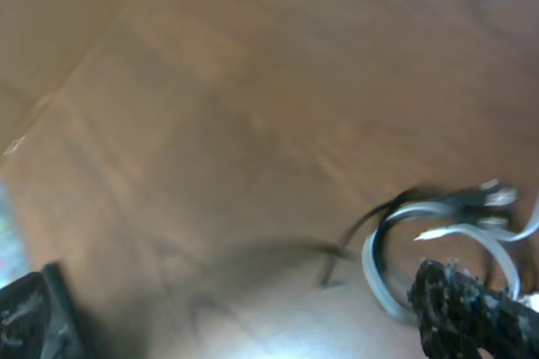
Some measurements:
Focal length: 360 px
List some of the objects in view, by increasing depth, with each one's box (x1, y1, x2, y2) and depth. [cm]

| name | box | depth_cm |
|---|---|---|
| white cable | [415, 224, 521, 300] | 30.2 |
| black cable | [320, 183, 539, 292] | 32.8 |
| white cable | [362, 202, 453, 322] | 35.1 |

